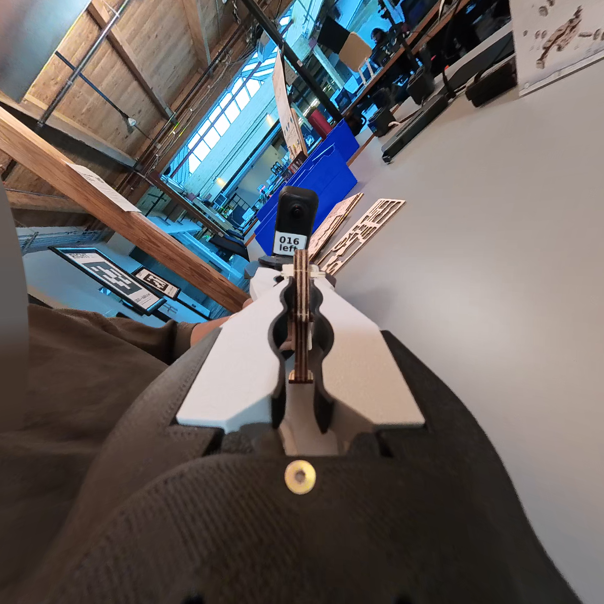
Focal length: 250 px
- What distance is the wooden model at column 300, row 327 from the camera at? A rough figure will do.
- 5 inches
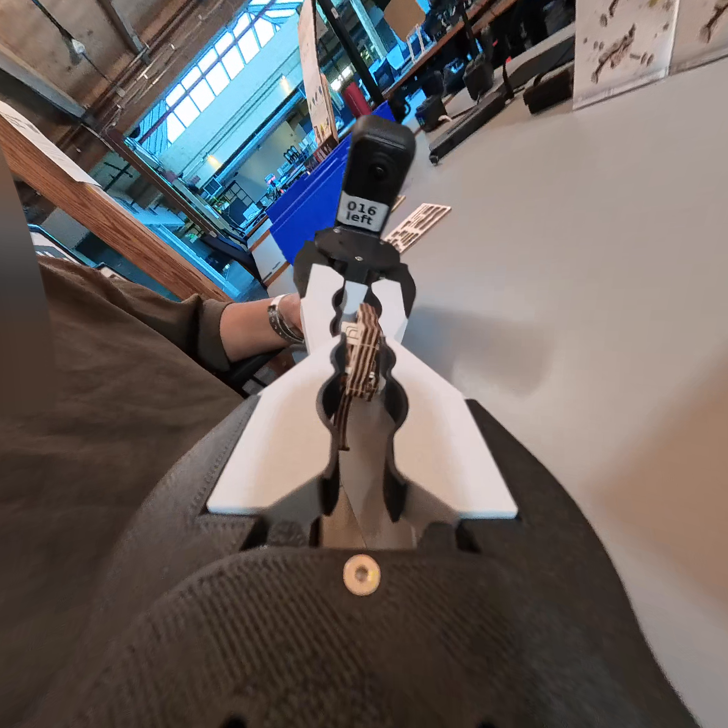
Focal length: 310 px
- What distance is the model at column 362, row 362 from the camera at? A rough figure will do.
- 6 inches
